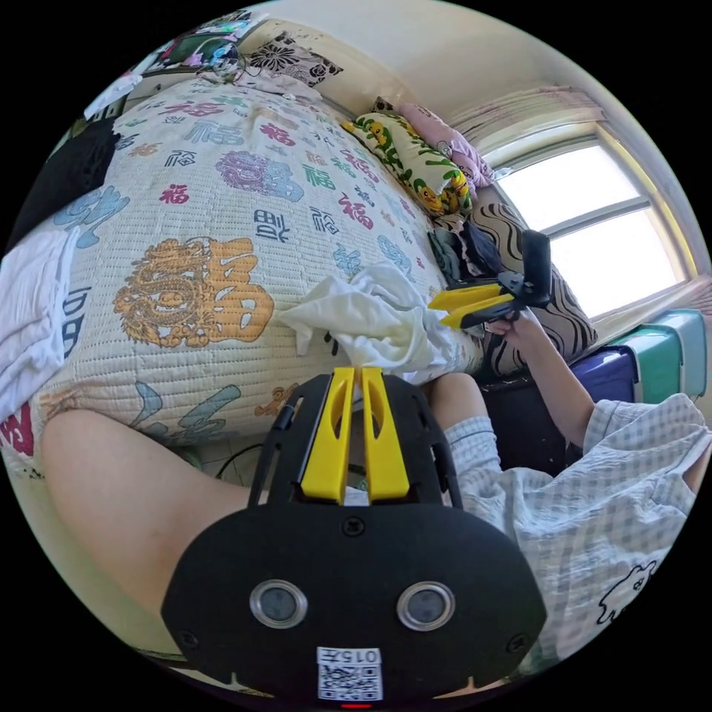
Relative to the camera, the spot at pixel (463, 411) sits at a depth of 44.5 centimeters.
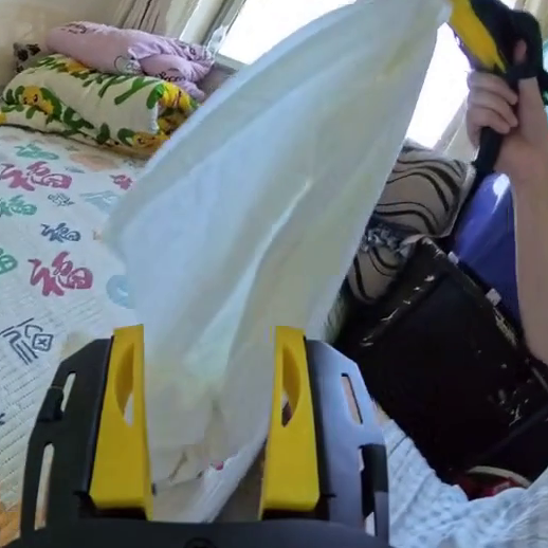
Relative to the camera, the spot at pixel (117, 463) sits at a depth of 5.5 centimeters.
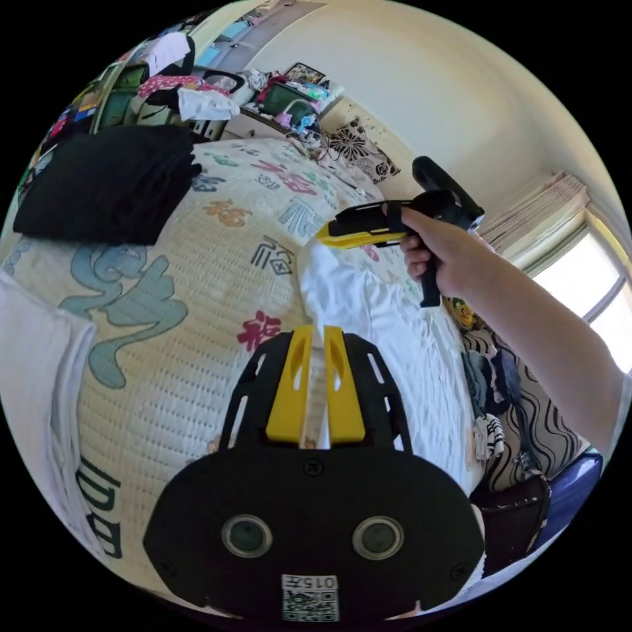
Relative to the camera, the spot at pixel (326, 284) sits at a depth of 27.2 centimeters.
